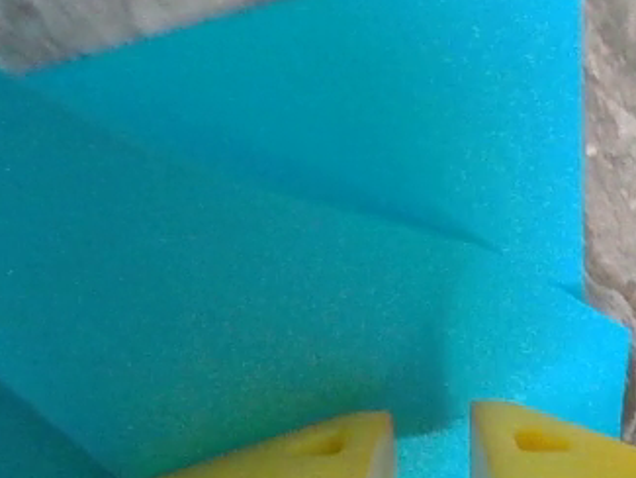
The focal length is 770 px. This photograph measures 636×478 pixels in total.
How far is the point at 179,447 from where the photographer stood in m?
0.077

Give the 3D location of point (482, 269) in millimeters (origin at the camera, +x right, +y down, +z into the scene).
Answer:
(19, 4, 90)

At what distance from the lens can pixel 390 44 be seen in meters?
0.070

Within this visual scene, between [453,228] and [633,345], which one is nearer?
[453,228]

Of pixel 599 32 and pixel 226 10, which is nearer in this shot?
pixel 226 10

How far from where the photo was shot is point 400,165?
7.7 centimetres

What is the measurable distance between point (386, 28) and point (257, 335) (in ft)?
0.104

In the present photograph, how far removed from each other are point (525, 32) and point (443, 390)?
0.144ft

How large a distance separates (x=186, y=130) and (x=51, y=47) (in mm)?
12

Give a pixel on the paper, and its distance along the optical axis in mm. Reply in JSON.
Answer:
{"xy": [265, 214], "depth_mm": 71}

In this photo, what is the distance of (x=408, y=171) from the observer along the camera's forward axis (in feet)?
0.256

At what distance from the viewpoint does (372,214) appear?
7.8 cm

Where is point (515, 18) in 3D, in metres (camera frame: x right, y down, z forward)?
(0.021, -0.023, 0.077)

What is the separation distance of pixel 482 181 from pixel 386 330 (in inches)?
0.77

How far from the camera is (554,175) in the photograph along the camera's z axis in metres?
0.090

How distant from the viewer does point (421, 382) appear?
0.301ft

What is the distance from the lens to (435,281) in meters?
0.086
